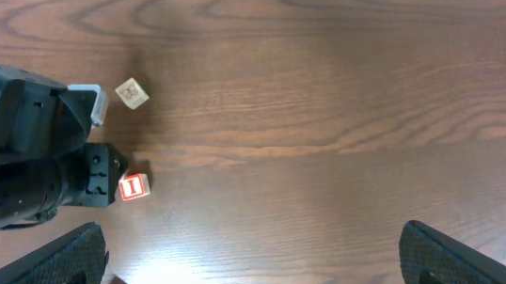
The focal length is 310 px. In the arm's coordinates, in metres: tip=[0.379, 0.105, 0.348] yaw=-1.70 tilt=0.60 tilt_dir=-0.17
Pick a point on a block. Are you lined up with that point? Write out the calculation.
Block: at (131, 92)
Spot straight below the gripper: (242, 199)
Error right in the image ≈ -0.158 m
Error up in the image ≈ 0.149 m
Image right, in the arm's axes = (cos(yaw), sin(yaw)) = (cos(-1.70), sin(-1.70)) = (-0.129, -0.992)
Image up, in the arm's axes = (-sin(yaw), cos(yaw)) = (0.992, -0.129)
Move = error right × image right + error up × image up = -0.158 × (-0.129, -0.992) + 0.149 × (0.992, -0.129) = (0.168, 0.138) m
Goal = tip + move = (0.379, 0.105) + (0.168, 0.138) = (0.547, 0.243) m
Distance to move = √(0.168² + 0.138²) = 0.217 m
Lined up (within 0.02 m)? 0.217 ≥ 0.02, so no
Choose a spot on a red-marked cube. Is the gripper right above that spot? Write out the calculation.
Red-marked cube: at (134, 187)
Spot straight below the gripper: (242, 199)
Error right in the image ≈ -0.146 m
Error up in the image ≈ 0.016 m
Image right, in the arm's axes = (cos(yaw), sin(yaw)) = (cos(-1.70), sin(-1.70)) = (-0.129, -0.992)
Image up, in the arm's axes = (-sin(yaw), cos(yaw)) = (0.992, -0.129)
Move = error right × image right + error up × image up = -0.146 × (-0.129, -0.992) + 0.016 × (0.992, -0.129) = (0.035, 0.143) m
Goal = tip + move = (0.379, 0.105) + (0.035, 0.143) = (0.414, 0.248) m
Distance to move = √(0.035² + 0.143²) = 0.147 m
Lined up (within 0.02 m)? 0.147 ≥ 0.02, so no
